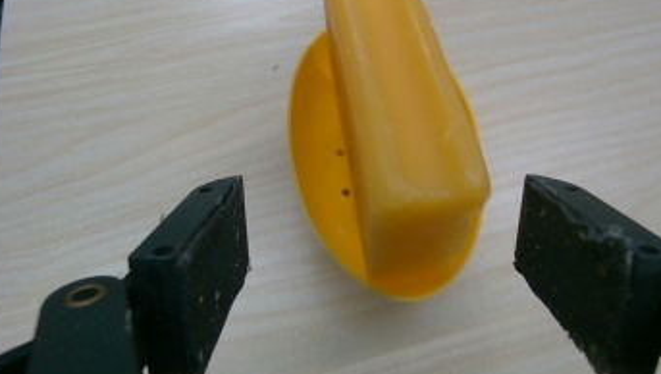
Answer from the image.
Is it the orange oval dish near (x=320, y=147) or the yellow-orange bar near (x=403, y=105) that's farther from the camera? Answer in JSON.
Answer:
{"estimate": "orange oval dish"}
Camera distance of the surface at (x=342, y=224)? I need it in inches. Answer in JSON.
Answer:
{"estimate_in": 6.7}
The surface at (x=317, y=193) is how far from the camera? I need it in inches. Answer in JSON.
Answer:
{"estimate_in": 6.8}
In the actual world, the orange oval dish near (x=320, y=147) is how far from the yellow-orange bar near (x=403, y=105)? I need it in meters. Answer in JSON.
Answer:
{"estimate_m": 0.070}
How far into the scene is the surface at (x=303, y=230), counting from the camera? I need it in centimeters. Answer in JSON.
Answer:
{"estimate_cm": 20.7}
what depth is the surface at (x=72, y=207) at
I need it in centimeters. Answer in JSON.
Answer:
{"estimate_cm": 21.2}
